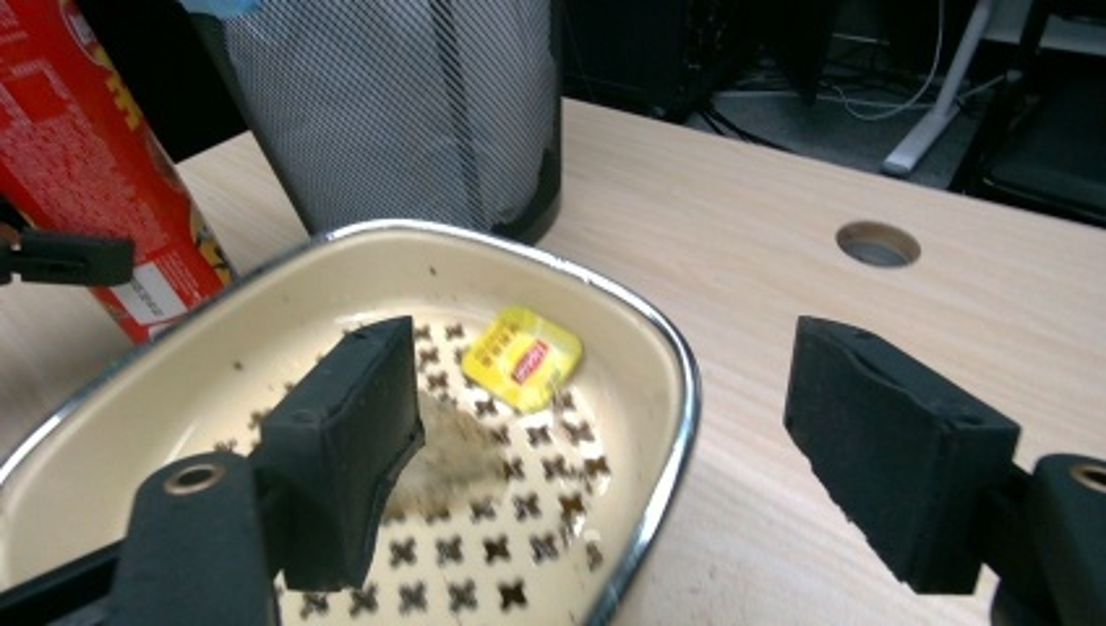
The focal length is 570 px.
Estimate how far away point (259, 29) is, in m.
0.264
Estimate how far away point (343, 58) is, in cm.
26.7
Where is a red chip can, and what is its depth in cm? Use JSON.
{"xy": [89, 183], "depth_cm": 25.0}
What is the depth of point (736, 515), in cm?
24.3
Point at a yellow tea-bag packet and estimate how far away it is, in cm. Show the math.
Pixel: (520, 358)
Edge pixels: (496, 395), (546, 322)
Span in pixels = √((546 − 496)² + (395 − 322)²) = 88 px
Physical span ≈ 2.7 cm
Depth = focal length × physical span ÷ span in pixels = 570 × 2.7 ÷ 88 = 17.5 cm
